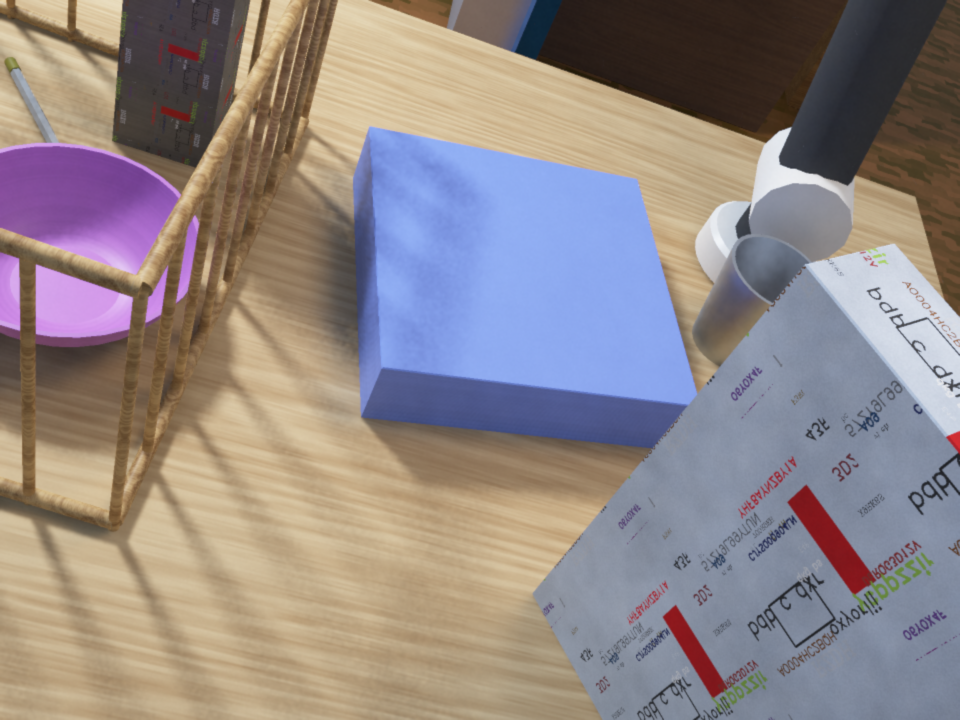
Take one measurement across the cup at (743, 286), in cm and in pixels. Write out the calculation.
Real size ≈ 10.2 cm
Edges: (695, 341), (783, 241)
Size in the image = √((783 - 695)² + (341 - 241)²) = 133 px
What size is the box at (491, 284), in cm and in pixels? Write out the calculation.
Real size ≈ 23.0 cm
Edges: (356, 270), (671, 304)
Size in the image = √((671 - 356)² + (304 - 270)²) = 317 px
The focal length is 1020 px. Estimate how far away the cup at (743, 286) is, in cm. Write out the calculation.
Distance from the camera = focal length × real size / size in the image = 1020 × 10.2 / 133 = 78.2 cm
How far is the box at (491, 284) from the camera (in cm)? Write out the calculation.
Distance from the camera = focal length × real size / size in the image = 1020 × 23.0 / 317 = 74.0 cm
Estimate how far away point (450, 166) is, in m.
0.76
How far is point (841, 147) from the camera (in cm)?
76.2
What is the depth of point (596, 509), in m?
0.68
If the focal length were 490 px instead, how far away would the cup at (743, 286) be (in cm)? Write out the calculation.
Distance from the camera = focal length × real size / size in the image = 490 × 10.2 / 133 = 37.6 cm
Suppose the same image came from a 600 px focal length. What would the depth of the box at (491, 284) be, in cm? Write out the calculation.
Distance from the camera = focal length × real size / size in the image = 600 × 23.0 / 317 = 43.5 cm
